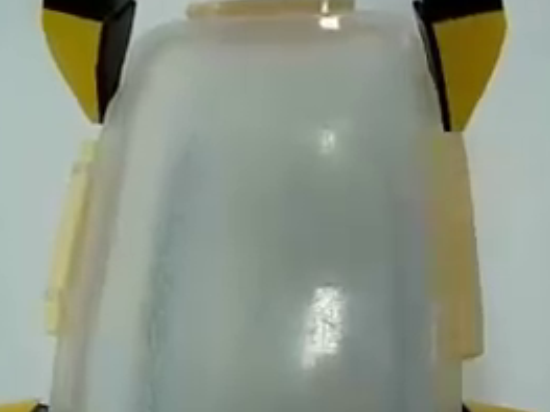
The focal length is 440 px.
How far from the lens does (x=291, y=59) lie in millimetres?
177

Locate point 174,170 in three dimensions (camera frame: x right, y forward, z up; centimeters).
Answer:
(-3.9, 16.7, 1.4)

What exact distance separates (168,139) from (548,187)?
6.85 inches

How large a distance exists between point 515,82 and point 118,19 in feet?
0.65

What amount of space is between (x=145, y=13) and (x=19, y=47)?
0.344 feet

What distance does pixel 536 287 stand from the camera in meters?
0.17

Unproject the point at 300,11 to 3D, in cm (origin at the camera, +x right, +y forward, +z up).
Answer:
(1.0, 17.1, 8.0)

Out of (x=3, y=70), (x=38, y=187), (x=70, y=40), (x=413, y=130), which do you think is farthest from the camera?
(x=3, y=70)

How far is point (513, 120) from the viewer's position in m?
0.20

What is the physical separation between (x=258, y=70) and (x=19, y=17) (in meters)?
0.25

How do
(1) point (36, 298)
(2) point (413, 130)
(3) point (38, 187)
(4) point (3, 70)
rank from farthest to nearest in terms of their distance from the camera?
(4) point (3, 70) > (3) point (38, 187) > (1) point (36, 298) > (2) point (413, 130)

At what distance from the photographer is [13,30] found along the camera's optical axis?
28.6cm

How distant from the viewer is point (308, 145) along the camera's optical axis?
167 millimetres

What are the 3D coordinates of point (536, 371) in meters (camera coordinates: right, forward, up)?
(0.108, 0.151, -0.068)

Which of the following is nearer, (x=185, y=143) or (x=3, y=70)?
(x=185, y=143)

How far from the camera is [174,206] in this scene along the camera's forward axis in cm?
16.2

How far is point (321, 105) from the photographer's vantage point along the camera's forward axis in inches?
6.73

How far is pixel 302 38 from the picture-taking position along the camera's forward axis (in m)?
0.18

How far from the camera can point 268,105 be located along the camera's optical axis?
0.569ft

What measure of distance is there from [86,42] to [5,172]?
0.15m

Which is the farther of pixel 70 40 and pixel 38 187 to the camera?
pixel 38 187

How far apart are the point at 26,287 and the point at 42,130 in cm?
9.5
